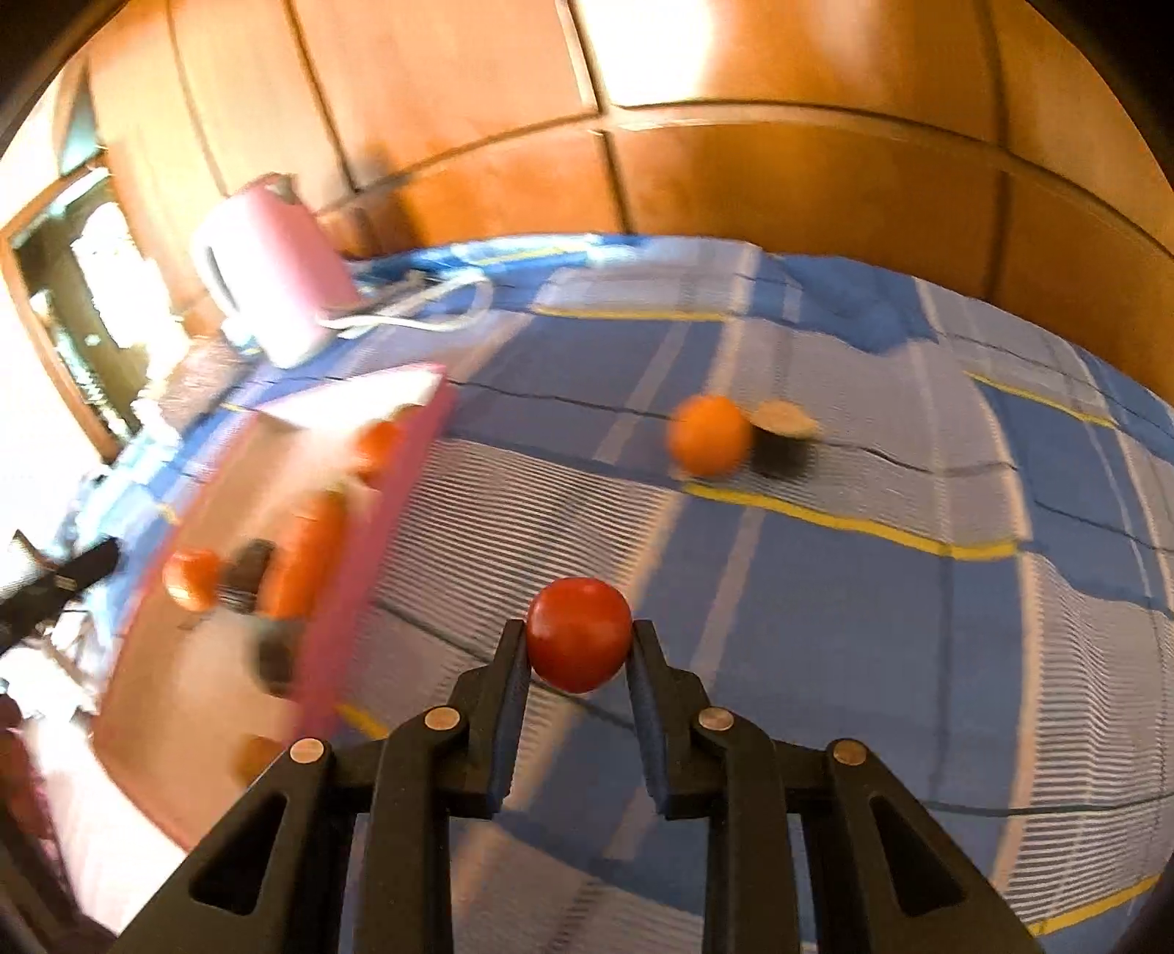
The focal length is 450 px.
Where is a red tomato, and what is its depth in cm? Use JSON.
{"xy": [580, 633], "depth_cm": 10.6}
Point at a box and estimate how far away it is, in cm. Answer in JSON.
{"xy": [367, 558], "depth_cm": 18.5}
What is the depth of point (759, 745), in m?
0.07
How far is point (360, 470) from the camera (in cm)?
21.8
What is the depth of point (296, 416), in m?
0.30
